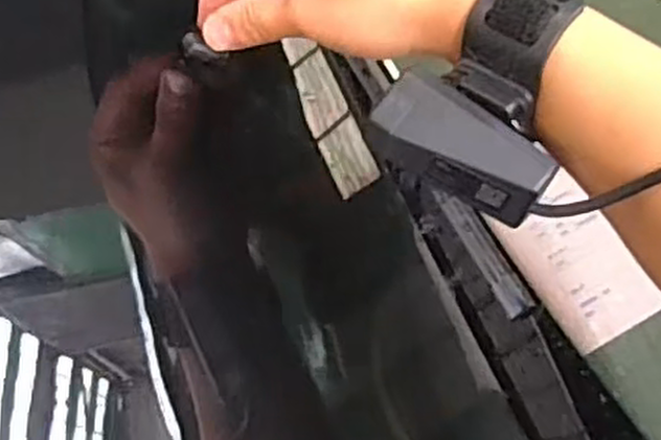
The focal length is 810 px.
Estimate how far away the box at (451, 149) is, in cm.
30.7
